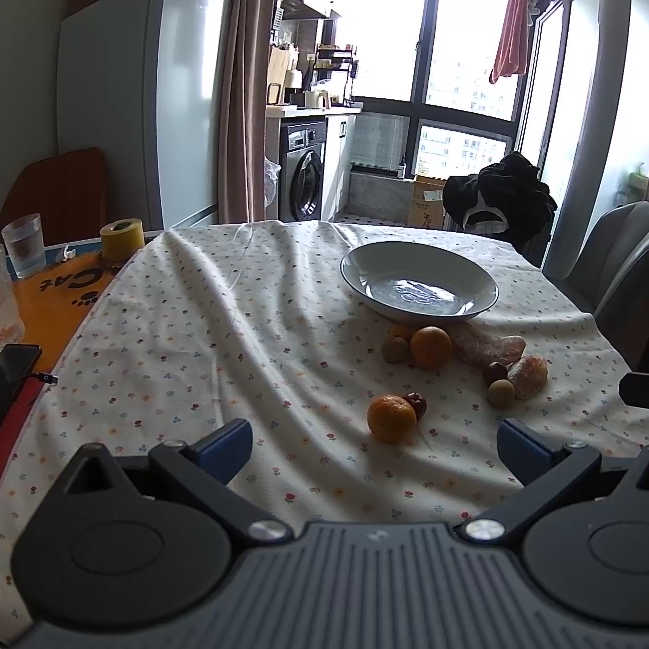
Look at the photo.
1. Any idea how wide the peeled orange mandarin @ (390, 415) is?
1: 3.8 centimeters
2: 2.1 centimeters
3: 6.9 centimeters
1
